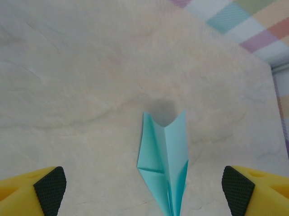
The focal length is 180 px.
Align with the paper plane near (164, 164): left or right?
That's right.
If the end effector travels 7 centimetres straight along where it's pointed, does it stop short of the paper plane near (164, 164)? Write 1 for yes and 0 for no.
1
